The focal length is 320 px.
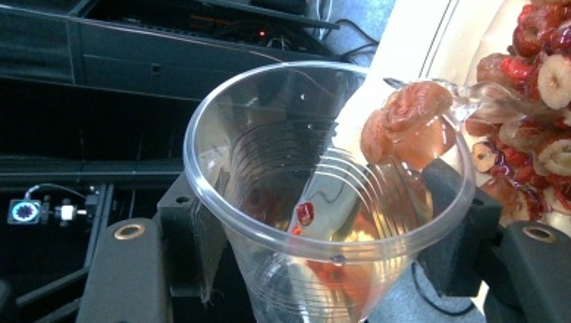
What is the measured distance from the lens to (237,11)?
4.289 feet

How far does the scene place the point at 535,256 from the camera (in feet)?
0.204

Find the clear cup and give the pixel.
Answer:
(325,198)

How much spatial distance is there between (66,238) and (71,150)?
288 millimetres

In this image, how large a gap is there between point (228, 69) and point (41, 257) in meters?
0.916

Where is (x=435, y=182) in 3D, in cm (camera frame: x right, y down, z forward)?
(4.1, 0.6, 8.6)

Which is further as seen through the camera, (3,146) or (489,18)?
(3,146)

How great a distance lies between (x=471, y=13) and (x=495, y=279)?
0.375ft

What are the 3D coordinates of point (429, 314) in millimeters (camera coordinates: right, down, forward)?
(494, 527, 1088)

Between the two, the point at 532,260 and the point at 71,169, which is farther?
the point at 71,169

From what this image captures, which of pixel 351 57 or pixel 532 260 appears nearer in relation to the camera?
pixel 532 260

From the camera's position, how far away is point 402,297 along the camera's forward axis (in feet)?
3.926

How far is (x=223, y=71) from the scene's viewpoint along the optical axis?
4.233 ft

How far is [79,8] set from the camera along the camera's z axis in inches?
45.06

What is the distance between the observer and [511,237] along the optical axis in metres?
0.068

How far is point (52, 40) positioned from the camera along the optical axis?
1578mm

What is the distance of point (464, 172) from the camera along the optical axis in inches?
3.15

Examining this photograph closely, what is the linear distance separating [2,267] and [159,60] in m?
0.843
